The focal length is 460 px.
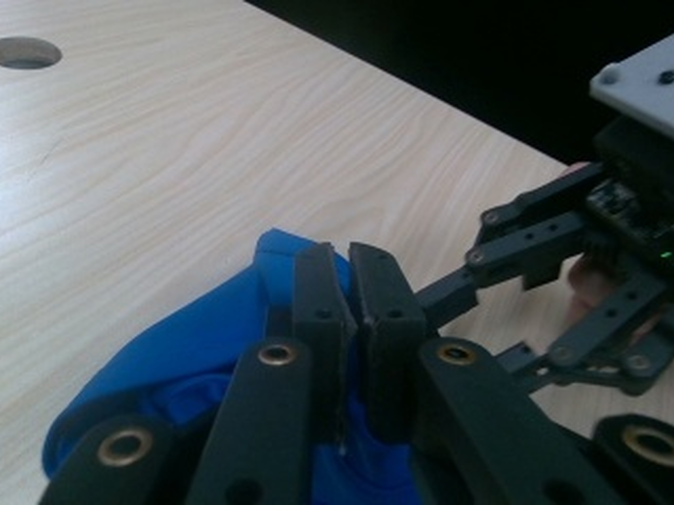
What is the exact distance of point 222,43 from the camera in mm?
405

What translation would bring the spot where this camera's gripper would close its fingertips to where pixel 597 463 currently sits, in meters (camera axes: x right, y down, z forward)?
(0.033, 0.019, -0.054)

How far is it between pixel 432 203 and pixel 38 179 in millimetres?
247

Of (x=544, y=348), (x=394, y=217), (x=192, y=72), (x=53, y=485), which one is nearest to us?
(x=53, y=485)

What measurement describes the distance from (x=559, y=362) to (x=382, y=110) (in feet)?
0.93

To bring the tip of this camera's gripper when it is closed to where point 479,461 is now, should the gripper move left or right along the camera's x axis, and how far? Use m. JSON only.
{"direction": "right", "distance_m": 0.017}

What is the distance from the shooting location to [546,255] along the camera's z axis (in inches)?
7.95

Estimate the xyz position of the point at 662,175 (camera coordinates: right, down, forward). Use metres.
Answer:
(0.106, -0.025, 0.159)

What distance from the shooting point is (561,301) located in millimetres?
294

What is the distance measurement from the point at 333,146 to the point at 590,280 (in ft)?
0.64

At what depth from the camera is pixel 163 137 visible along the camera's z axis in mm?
291

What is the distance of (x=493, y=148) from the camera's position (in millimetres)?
408

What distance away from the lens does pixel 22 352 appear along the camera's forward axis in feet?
0.57

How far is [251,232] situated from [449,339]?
192mm

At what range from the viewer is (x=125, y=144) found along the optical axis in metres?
0.28

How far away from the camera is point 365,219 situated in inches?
11.55

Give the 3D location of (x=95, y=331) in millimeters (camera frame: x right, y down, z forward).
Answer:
(-105, 34, 189)

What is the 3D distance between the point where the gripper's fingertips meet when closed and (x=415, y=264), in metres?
0.17

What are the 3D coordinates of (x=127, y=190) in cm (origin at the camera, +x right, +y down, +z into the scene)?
(-12.0, -3.5, 25.0)

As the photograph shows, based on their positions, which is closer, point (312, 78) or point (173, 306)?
point (173, 306)

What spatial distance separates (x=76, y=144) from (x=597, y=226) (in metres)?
0.28

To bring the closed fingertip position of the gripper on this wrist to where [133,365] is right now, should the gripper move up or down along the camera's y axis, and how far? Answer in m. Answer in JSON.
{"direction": "down", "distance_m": 0.030}

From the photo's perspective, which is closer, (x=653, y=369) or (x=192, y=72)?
(x=653, y=369)

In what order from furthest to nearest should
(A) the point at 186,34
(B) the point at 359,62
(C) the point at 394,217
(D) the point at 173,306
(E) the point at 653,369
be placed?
1. (B) the point at 359,62
2. (A) the point at 186,34
3. (C) the point at 394,217
4. (D) the point at 173,306
5. (E) the point at 653,369

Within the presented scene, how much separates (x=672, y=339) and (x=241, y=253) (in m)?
0.19

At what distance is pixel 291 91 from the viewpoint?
37.9cm

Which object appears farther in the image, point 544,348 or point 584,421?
point 544,348
